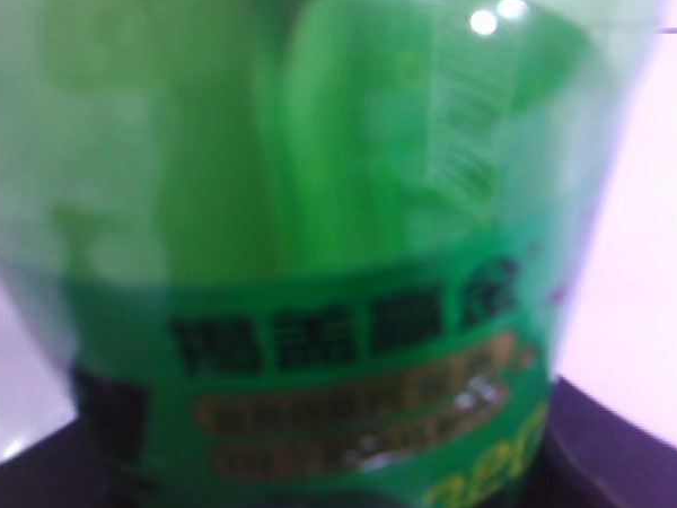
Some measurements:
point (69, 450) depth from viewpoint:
7.2 cm
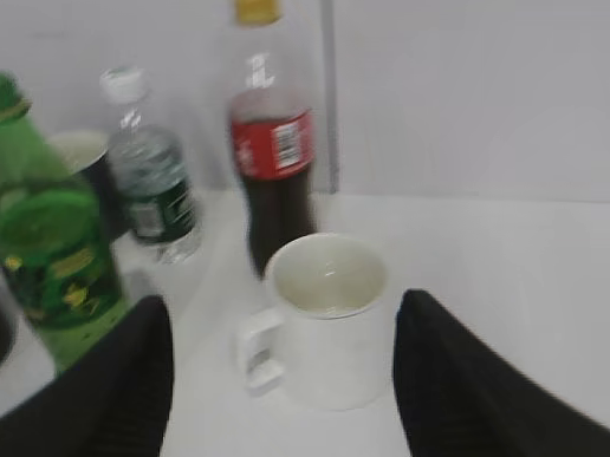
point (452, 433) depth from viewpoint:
8.8 cm
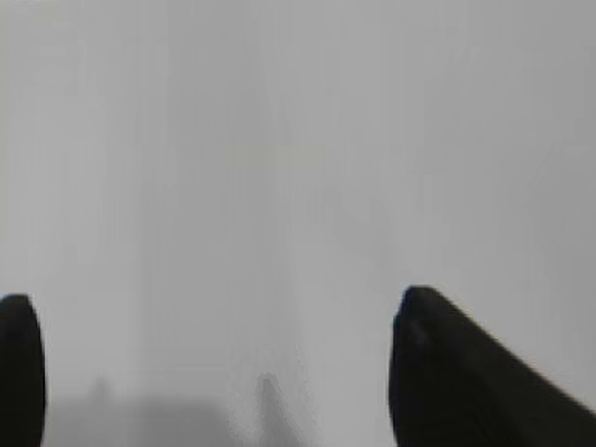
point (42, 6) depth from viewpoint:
38.4 cm
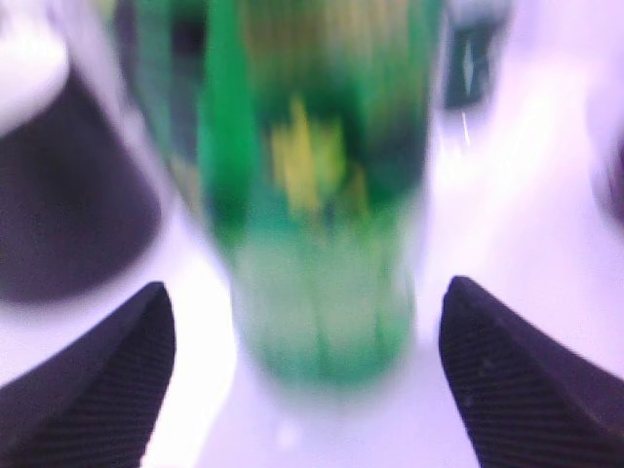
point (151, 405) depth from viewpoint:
10.6 cm
